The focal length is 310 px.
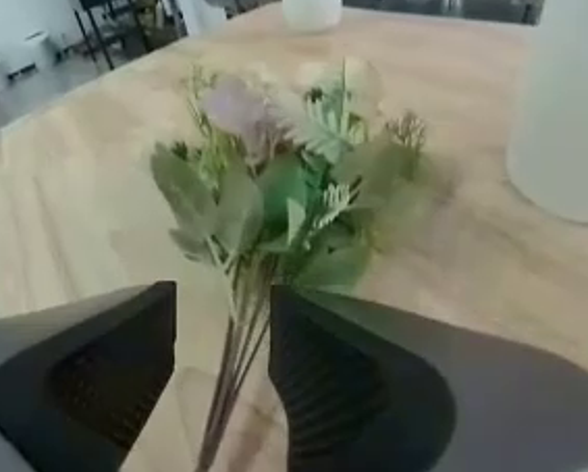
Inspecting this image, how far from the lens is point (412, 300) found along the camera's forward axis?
0.185 m

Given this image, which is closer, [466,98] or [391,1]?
[466,98]

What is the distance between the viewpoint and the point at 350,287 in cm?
18.8

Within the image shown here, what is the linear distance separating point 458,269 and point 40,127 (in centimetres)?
56.9

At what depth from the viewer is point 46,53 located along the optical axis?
3.190 m

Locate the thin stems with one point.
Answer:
(229, 387)

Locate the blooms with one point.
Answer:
(285, 163)

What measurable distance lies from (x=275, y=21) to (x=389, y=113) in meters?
0.415

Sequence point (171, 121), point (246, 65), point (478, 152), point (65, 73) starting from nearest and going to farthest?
1. point (478, 152)
2. point (171, 121)
3. point (246, 65)
4. point (65, 73)

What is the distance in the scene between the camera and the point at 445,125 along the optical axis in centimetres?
27.1

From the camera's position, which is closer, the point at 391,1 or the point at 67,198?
the point at 67,198

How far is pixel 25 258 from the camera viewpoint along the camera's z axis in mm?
224

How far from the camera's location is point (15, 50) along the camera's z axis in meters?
2.950

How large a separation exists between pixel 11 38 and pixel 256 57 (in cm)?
530.0

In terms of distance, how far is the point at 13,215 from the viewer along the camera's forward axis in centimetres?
25.9

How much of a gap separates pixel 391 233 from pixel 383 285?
1.46 inches

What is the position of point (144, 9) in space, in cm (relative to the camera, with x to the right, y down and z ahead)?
(-153.1, -231.7, 243.9)

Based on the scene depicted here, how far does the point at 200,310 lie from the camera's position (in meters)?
0.195

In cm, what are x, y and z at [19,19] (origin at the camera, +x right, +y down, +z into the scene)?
(-398.4, -291.5, 271.4)
